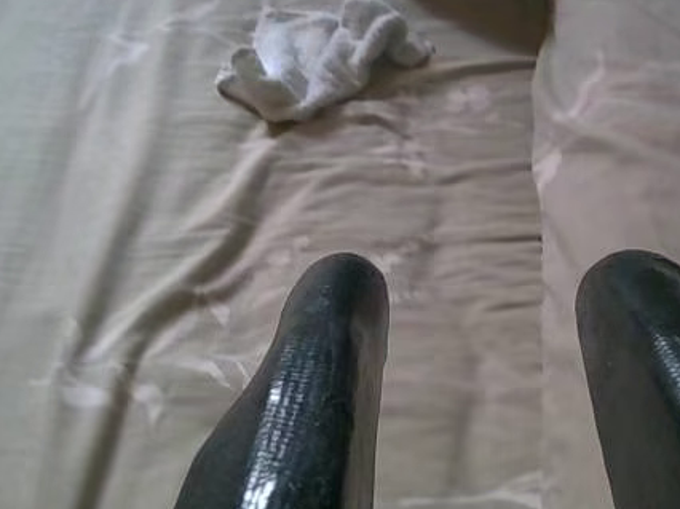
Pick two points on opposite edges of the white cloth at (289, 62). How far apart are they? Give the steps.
Real span: about 18.0 cm
Opposite edges: (224, 94), (396, 11)
Apparent span = sqrt((396 - 224)^2 + (94 - 11)^2) = 191 px
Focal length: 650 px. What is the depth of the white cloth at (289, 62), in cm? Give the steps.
Depth = focal length * real span / apparent span = 650 * 18.0 / 191 = 61.3 cm
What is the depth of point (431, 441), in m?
0.38
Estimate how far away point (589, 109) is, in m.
0.45
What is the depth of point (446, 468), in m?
0.37
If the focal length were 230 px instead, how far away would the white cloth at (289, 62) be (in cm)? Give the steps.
Depth = focal length * real span / apparent span = 230 * 18.0 / 191 = 21.7 cm
